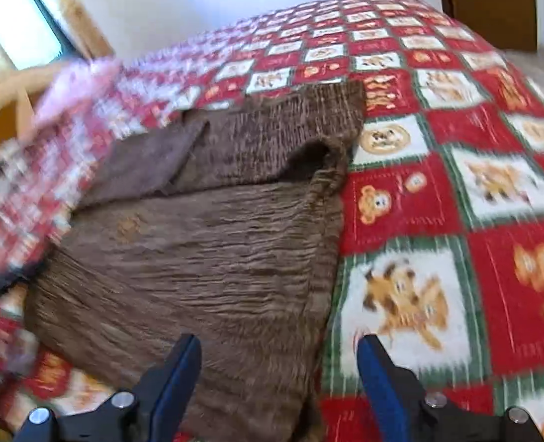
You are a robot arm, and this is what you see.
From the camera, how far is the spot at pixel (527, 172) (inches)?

7.9 inches

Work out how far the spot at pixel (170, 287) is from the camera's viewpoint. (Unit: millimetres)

272 millimetres

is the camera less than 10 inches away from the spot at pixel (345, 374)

yes

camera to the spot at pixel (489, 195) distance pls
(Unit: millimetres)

197 millimetres

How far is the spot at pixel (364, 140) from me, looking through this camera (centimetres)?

31.5 centimetres

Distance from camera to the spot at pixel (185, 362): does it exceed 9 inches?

no

